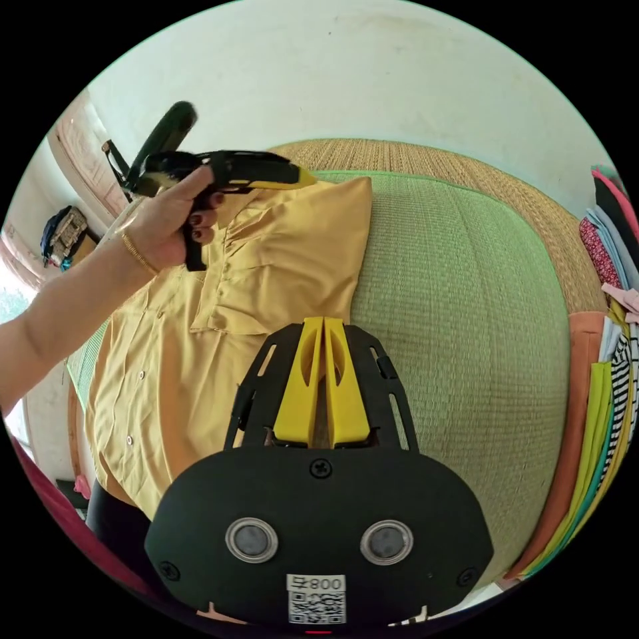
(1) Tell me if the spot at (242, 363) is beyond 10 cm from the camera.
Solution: yes
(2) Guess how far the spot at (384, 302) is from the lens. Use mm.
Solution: 203 mm
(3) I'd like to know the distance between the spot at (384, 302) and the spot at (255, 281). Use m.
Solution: 0.163 m
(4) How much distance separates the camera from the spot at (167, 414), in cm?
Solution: 17.6 cm
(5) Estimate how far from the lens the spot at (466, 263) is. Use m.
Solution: 0.204 m
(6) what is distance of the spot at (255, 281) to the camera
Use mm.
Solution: 232 mm
